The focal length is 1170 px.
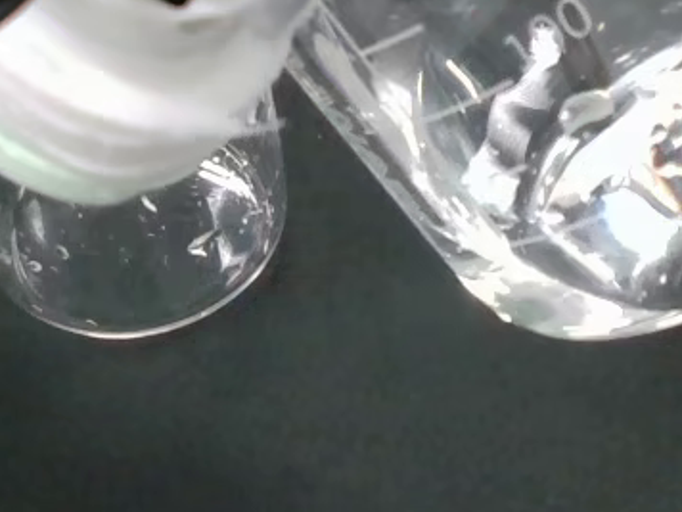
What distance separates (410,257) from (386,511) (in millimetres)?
57

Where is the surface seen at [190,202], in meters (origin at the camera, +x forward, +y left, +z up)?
(0.249, 0.031, 0.011)

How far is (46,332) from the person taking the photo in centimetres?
23.7

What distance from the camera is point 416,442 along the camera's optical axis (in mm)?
217

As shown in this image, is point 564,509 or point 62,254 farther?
point 62,254

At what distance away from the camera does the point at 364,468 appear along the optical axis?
21.4 centimetres

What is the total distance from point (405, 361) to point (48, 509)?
7.1 cm

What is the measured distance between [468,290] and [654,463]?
0.051 m

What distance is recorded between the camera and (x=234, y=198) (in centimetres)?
25.2

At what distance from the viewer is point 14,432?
0.224m

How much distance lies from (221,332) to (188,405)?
0.017 metres

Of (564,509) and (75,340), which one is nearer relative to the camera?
(564,509)

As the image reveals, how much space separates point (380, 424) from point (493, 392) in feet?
0.075

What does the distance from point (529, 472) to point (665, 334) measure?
0.041 meters

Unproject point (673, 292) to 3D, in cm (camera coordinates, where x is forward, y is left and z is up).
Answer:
(22.0, -6.3, -0.7)

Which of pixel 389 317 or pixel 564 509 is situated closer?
pixel 564 509

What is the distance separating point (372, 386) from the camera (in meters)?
0.225

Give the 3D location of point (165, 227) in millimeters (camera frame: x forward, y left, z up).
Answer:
(245, 36, 6)

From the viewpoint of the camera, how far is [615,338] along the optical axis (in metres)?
0.227

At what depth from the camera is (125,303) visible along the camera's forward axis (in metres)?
0.238

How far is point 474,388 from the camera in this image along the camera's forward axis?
22.3cm
